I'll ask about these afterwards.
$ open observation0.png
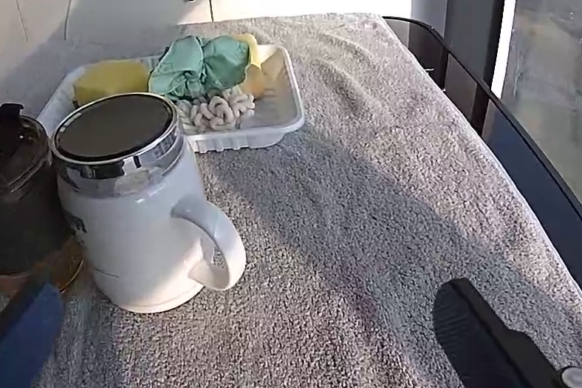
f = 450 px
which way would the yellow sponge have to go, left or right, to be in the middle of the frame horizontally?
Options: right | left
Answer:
right
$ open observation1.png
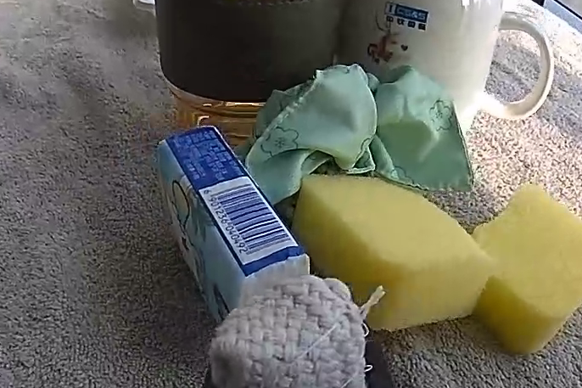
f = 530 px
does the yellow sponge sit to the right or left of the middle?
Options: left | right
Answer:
right
